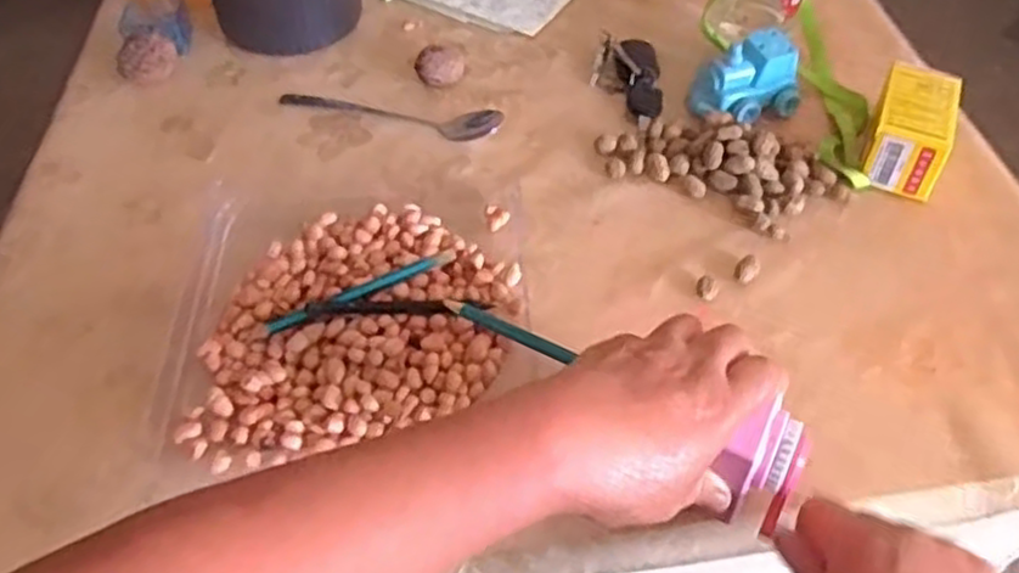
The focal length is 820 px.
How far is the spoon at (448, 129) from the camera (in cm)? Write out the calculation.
Edge pixels: (279, 103), (504, 120)
Physical size across the view ≈ 17.0 cm
Size in pixels = √((504 - 279)² + (120 - 103)²) = 226 px
Distance from the camera = focal length · physical size / size in pixels = 820 · 17.0 / 226 = 61.7 cm
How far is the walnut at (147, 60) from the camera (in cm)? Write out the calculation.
Edge pixels: (116, 57), (179, 57)
Physical size across the view ≈ 4.9 cm
Size in pixels = 179 - 116 = 63 px
Distance from the camera = focal length · physical size / size in pixels = 820 · 4.9 / 63 = 63.8 cm
